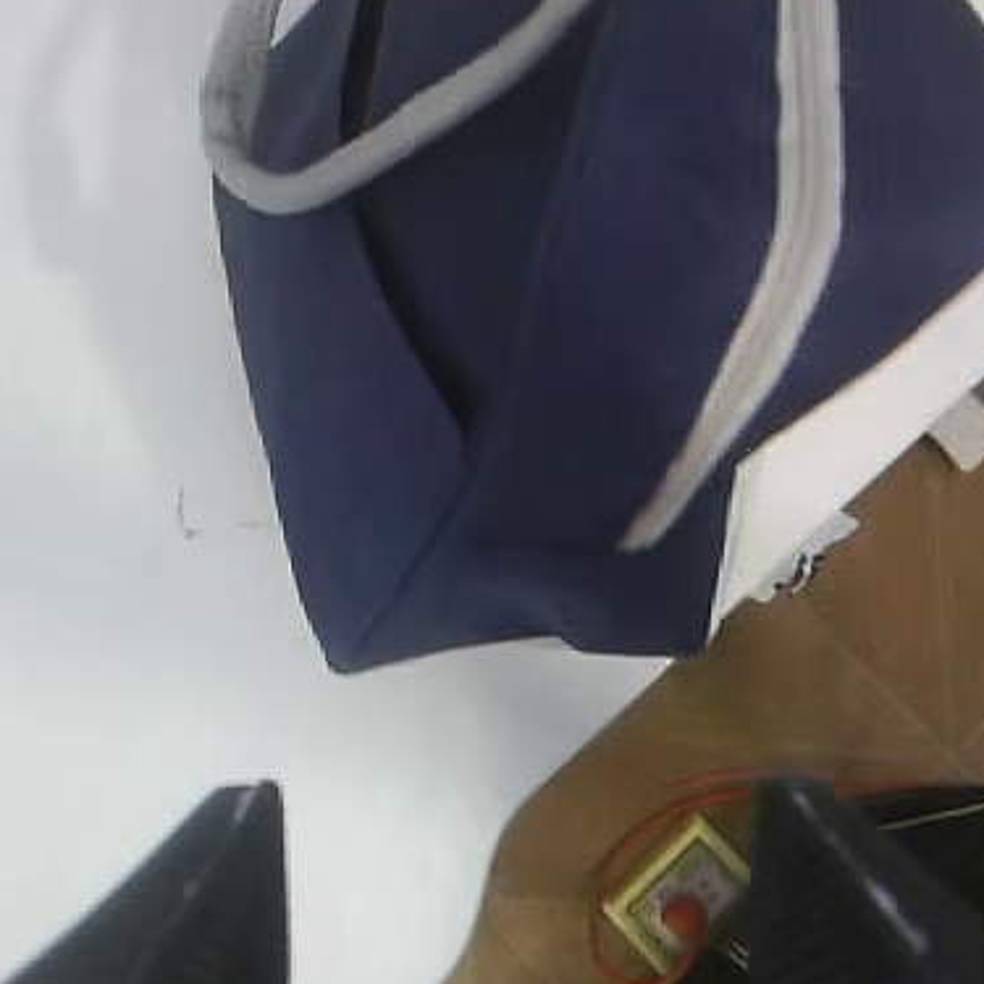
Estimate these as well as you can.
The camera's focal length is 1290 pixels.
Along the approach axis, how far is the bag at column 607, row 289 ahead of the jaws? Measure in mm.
188 mm.

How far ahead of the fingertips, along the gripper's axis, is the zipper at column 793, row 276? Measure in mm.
192 mm.

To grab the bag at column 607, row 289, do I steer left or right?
Right.

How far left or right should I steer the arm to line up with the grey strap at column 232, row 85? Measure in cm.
Left by 8.6 cm.

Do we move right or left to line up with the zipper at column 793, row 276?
Right.

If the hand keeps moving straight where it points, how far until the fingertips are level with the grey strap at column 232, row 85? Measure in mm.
315 mm.

